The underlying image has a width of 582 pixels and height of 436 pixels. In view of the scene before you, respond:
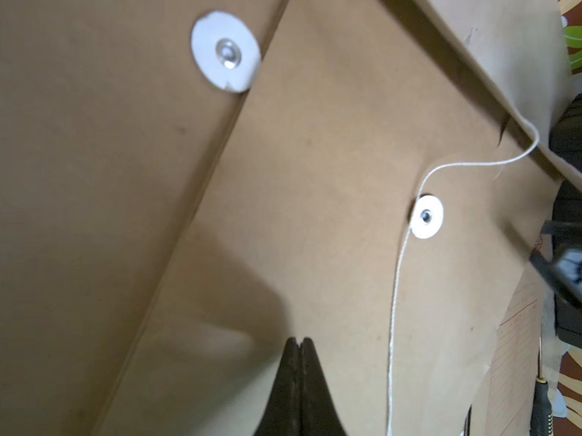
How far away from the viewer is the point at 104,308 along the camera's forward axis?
2.90 inches

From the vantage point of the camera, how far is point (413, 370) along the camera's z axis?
0.152 m

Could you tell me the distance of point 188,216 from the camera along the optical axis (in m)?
0.083

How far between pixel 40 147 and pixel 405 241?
0.494ft

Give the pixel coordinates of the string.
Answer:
(396, 283)

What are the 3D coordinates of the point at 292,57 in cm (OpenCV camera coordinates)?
(0.1, -6.0, 9.7)

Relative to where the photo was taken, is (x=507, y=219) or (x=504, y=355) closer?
(x=507, y=219)

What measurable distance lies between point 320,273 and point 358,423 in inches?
3.50

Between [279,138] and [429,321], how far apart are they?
14.4 centimetres

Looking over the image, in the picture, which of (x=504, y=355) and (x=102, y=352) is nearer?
(x=102, y=352)

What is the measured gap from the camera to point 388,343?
5.47 inches

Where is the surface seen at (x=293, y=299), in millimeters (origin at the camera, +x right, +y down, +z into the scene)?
(1, 33, 106)

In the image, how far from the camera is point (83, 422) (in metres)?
0.074

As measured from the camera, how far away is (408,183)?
0.134 meters

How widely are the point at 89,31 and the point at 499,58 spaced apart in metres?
0.308

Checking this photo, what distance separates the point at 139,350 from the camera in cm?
7.9

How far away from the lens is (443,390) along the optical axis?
17.1 centimetres
